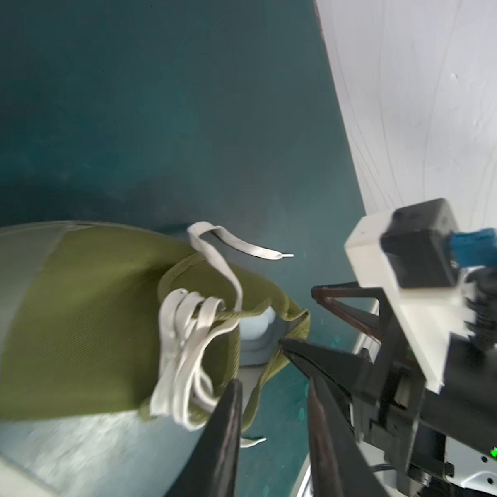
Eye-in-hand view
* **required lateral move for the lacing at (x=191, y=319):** left
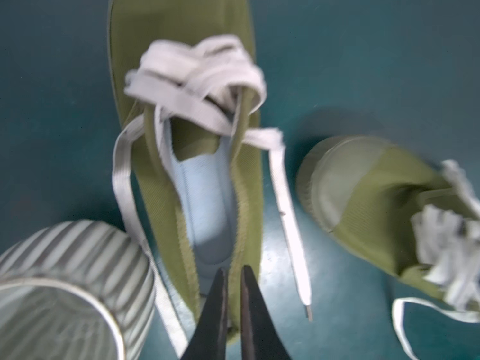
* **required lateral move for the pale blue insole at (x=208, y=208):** left
